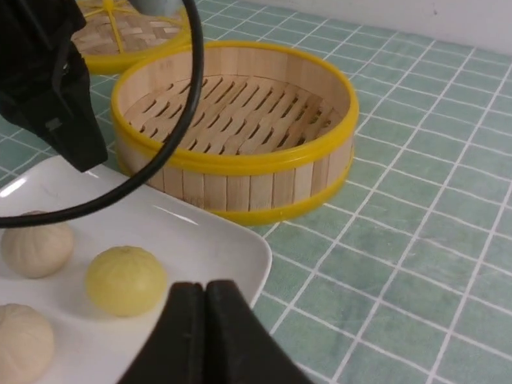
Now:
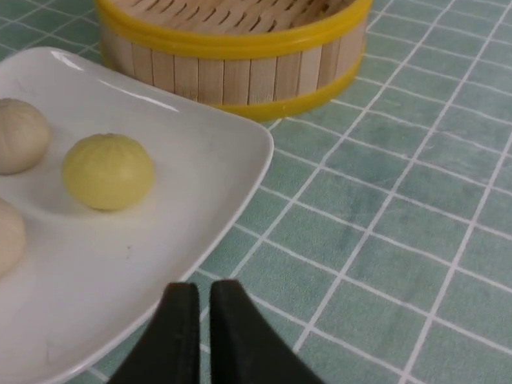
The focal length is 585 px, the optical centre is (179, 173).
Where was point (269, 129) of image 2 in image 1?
[267, 237]
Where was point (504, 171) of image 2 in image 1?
[479, 279]
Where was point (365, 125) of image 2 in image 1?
[354, 230]
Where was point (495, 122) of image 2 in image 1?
[472, 229]
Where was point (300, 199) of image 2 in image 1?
[296, 304]
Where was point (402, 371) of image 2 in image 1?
out of view
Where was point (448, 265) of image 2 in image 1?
[427, 373]
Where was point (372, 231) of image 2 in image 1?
[361, 339]
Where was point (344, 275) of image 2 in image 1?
[335, 382]
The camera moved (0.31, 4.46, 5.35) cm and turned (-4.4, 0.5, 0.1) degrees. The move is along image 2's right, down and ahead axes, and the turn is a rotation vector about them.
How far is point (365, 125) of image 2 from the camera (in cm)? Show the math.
Same point in image 1: (354, 230)
Lens distortion: small
With the camera's turn undone = (354, 230) rotated by (4.4, -0.5, -0.1) degrees = (348, 185)
Parallax in y = 185 - 125 = 60 px
Pixels from centre = 185 - 173 = 12 px
Depth = (focal length * move down - pixels from centre * move ahead) / parallax = (585 * 4.46 - 12 * 5.35) / 60 = (2609.1 - 64.2) / 60 = 2544.9 / 60 = 42.4 cm
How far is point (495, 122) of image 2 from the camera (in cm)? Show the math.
Same point in image 1: (472, 229)
Lens distortion: small
With the camera's turn undone = (472, 229) rotated by (4.4, -0.5, -0.1) degrees = (464, 183)
Parallax in y = 183 - 122 = 61 px
Pixels from centre = 183 - 173 = 10 px
Depth = (focal length * move down - pixels from centre * move ahead) / parallax = (585 * 4.46 - 10 * 5.35) / 61 = (2609.1 - 53.5) / 61 = 2555.6 / 61 = 41.9 cm
